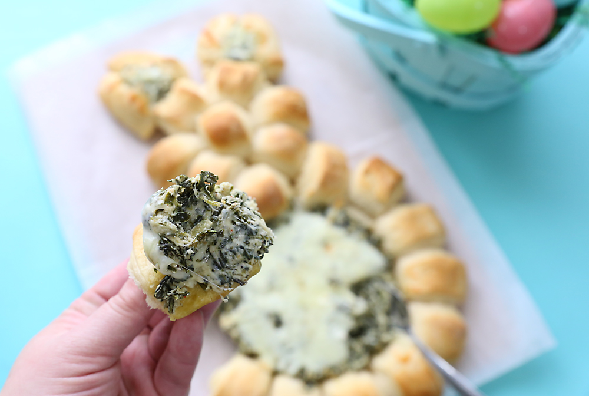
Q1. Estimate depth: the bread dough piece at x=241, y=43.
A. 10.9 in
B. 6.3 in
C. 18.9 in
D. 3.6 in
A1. C. 18.9 in

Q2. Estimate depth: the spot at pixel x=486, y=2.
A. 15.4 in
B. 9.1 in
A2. A. 15.4 in

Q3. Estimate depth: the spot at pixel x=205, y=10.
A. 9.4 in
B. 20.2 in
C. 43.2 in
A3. B. 20.2 in

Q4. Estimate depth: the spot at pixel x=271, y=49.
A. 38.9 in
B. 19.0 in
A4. B. 19.0 in

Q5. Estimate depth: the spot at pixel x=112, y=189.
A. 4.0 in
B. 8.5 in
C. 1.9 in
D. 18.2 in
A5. D. 18.2 in

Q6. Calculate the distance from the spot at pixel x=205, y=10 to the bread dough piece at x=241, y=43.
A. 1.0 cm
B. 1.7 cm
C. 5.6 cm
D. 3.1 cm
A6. C. 5.6 cm

